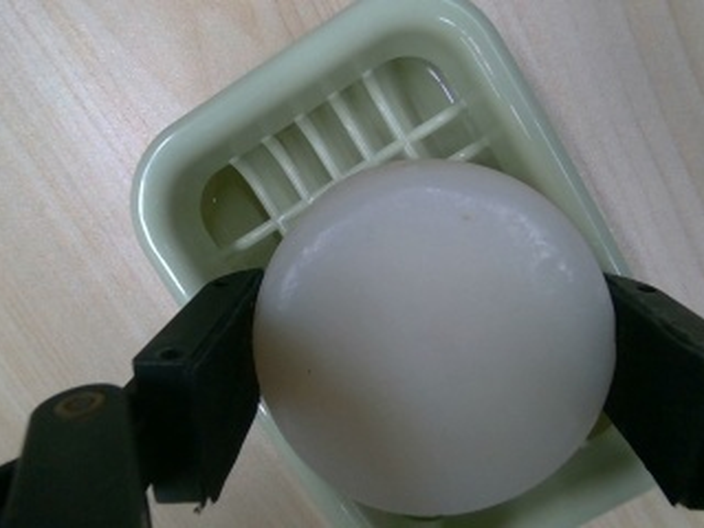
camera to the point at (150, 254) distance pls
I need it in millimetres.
100 millimetres
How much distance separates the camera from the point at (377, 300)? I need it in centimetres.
7.0 centimetres
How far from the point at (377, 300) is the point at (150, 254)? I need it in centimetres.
5.5 centimetres
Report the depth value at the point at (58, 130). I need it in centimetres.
13.1 centimetres
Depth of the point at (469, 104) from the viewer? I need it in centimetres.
9.6 centimetres
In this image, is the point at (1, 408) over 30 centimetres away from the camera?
nope
